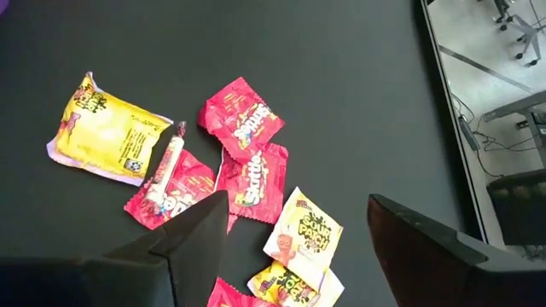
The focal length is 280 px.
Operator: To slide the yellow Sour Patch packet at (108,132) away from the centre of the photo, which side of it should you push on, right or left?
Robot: Right.
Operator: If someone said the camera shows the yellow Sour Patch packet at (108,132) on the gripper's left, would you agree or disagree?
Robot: Agree.
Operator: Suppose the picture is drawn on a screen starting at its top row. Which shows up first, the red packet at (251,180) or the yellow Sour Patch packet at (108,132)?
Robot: The yellow Sour Patch packet.
